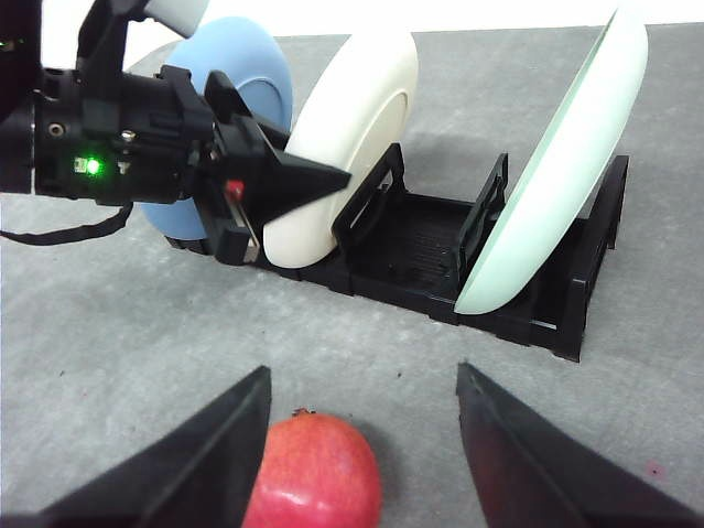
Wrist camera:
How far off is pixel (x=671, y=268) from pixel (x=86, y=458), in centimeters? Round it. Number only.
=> 44
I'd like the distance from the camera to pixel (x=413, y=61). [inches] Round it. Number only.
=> 13
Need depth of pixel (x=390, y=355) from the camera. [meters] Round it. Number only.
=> 0.36
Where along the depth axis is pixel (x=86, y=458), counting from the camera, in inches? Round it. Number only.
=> 15
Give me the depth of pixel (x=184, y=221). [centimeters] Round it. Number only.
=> 42
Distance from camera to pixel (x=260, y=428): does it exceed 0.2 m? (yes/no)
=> no
